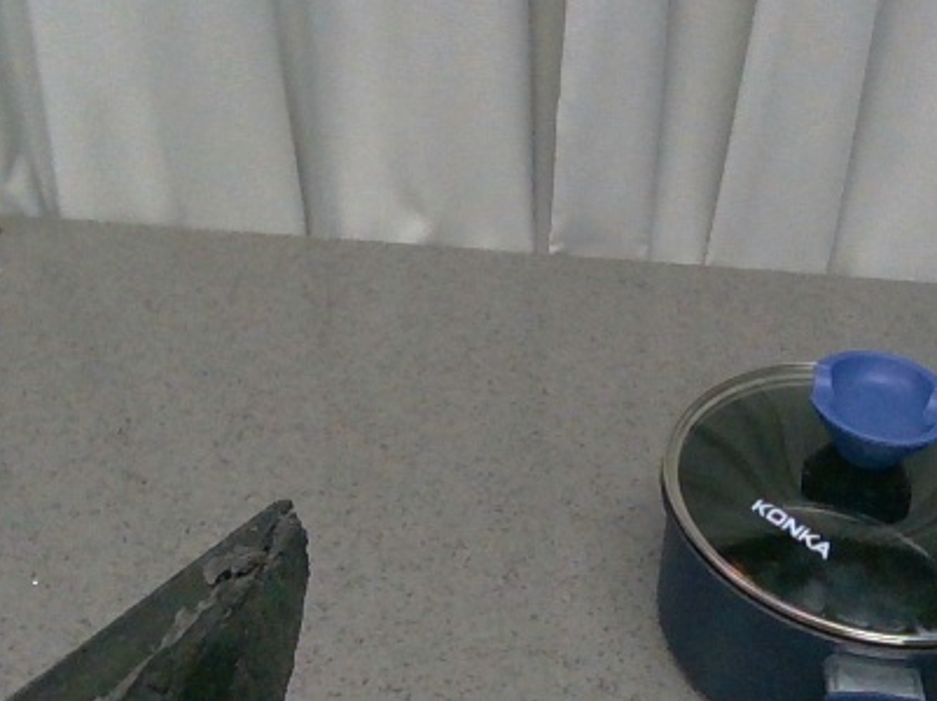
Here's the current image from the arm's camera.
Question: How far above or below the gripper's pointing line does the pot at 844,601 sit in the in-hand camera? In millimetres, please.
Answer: down 177 mm

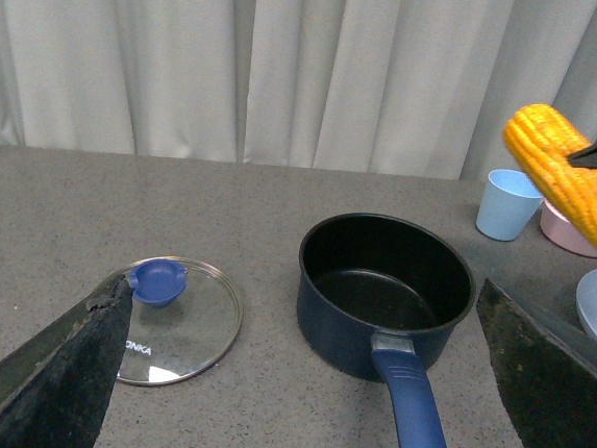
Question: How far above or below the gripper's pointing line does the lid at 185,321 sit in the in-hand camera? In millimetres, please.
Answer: down 245 mm

